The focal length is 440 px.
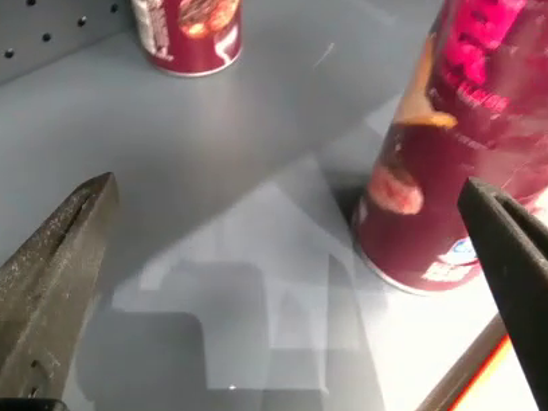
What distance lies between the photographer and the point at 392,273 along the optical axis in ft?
0.613

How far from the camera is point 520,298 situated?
96mm

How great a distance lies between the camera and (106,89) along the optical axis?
0.249 meters

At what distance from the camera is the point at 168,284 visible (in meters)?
0.186

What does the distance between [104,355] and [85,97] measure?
15.0 cm

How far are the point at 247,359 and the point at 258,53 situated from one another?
190mm

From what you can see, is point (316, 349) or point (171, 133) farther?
point (171, 133)

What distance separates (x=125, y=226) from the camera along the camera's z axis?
201 mm

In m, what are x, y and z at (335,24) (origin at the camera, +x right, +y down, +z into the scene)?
(0.042, -0.125, 0.302)

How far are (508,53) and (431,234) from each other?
7.2cm

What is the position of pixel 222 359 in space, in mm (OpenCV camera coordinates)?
(-21, 61, 170)

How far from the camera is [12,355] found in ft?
0.223

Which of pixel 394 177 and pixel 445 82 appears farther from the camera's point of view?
pixel 394 177

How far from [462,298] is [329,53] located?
17.4cm

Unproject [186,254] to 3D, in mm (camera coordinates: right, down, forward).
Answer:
(-40, 22, 194)

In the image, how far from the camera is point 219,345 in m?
0.173

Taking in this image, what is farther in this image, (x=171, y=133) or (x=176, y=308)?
(x=171, y=133)

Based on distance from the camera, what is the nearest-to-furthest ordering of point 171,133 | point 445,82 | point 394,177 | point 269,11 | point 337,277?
point 445,82 < point 394,177 < point 337,277 < point 171,133 < point 269,11

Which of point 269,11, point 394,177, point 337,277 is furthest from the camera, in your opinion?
point 269,11

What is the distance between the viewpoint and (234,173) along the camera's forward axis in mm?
222

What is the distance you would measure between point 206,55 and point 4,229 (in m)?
0.142

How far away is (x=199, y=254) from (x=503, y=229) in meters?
0.128

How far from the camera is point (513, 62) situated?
0.344ft
